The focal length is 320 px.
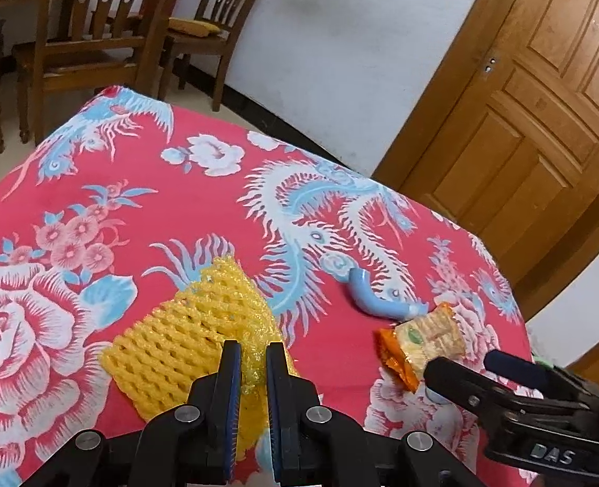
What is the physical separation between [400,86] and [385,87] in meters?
0.071

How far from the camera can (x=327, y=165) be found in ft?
1.257

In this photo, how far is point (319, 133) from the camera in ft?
5.008

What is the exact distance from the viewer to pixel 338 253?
271 millimetres

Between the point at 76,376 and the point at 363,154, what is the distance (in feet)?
4.805

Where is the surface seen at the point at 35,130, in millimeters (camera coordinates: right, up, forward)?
(-759, 358, 676)

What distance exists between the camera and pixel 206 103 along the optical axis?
1.712 metres

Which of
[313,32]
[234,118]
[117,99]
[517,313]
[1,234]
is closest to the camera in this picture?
[1,234]

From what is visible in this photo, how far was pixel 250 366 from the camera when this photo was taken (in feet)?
0.394

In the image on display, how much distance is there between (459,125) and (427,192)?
0.389 metres

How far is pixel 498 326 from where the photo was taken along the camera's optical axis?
318mm

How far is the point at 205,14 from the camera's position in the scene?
4.724 feet

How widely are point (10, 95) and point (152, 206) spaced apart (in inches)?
73.00

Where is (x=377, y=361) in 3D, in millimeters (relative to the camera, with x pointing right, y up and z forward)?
(55, -79, 206)

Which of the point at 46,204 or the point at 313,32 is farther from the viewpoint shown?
the point at 313,32

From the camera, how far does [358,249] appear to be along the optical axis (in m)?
0.287

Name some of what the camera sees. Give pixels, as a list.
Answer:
- yellow foam net (185,333)

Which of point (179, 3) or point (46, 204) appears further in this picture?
point (179, 3)
